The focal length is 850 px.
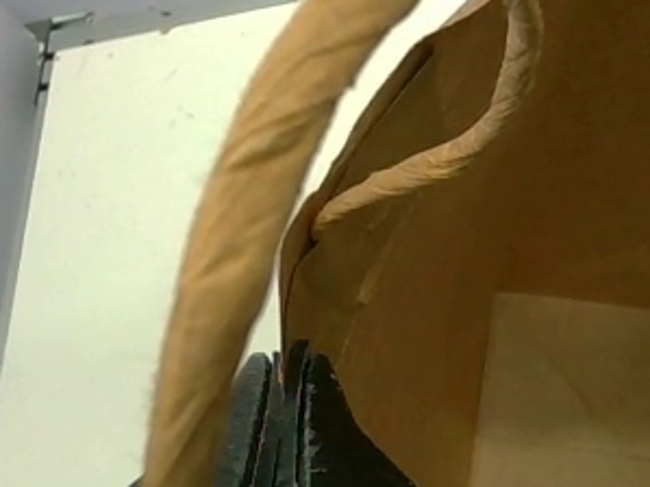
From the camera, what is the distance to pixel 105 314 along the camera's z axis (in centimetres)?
52.6

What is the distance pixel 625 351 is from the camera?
0.35 metres

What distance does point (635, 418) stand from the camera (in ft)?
1.12

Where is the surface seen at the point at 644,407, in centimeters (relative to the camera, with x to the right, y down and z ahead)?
(13.1, 6.7, 34.3)

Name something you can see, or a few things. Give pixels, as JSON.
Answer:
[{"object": "twisted handle", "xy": [275, 161]}]

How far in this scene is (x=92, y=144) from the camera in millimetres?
593

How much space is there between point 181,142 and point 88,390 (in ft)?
0.57

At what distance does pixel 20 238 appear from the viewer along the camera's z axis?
1.930ft

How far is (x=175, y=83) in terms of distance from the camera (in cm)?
59.6

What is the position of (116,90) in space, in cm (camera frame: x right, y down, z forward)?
(-14.9, -10.9, 61.0)

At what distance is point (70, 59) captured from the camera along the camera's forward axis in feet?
2.10

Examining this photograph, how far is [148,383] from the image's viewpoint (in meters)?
0.49
